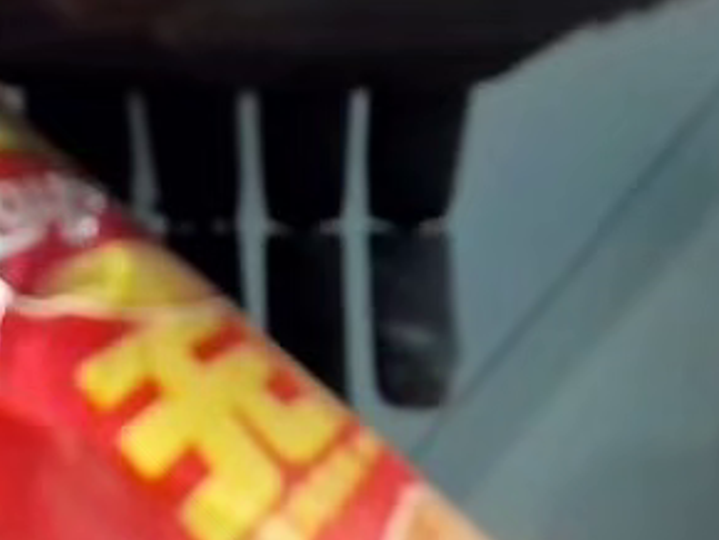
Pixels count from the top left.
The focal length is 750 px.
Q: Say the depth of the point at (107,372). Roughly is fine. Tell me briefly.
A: The point at (107,372) appears at a camera distance of 0.08 meters.
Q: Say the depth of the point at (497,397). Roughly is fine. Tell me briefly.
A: The point at (497,397) appears at a camera distance of 0.43 meters.
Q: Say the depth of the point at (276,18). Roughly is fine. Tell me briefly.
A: The point at (276,18) appears at a camera distance of 0.07 meters.
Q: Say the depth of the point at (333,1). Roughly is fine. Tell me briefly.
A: The point at (333,1) appears at a camera distance of 0.07 meters.
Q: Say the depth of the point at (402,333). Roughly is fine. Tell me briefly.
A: The point at (402,333) appears at a camera distance of 0.12 meters.
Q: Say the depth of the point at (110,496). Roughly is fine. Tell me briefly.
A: The point at (110,496) appears at a camera distance of 0.08 meters.
